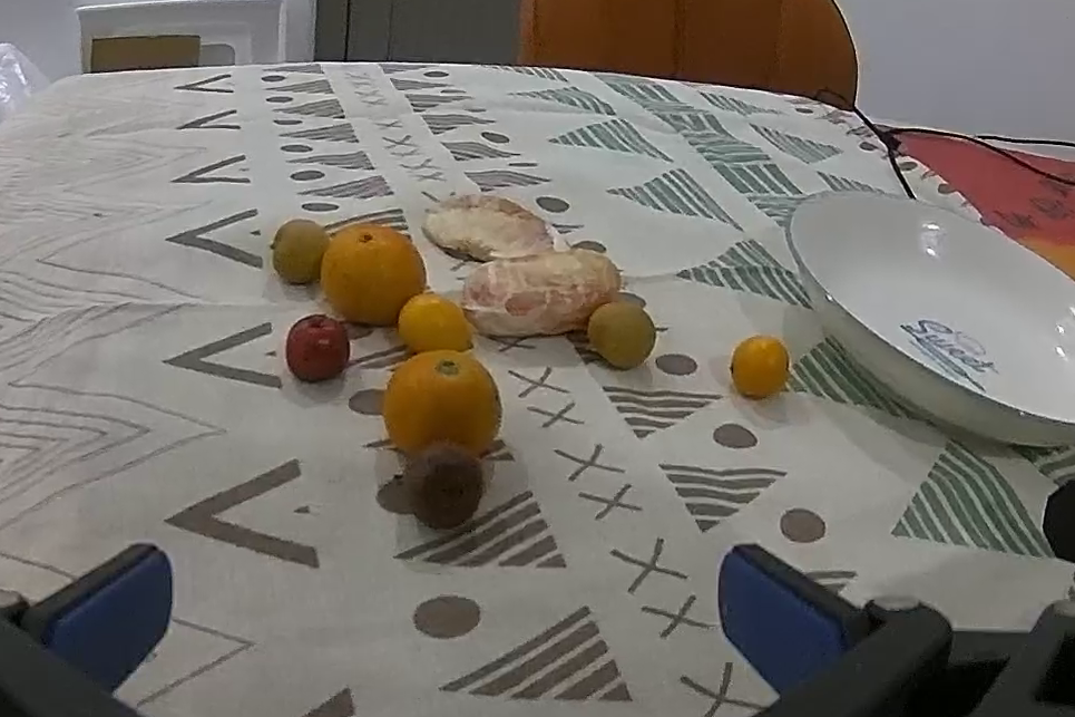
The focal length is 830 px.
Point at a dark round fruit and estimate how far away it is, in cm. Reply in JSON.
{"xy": [448, 486], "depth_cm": 23.8}
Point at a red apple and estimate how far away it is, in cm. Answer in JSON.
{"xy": [316, 346], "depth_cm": 29.1}
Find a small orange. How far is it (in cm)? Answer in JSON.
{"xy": [760, 366], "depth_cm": 30.6}
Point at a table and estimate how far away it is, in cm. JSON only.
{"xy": [36, 323], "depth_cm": 30.5}
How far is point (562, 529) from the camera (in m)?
0.247
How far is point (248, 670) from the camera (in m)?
0.195
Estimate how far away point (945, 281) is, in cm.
39.7
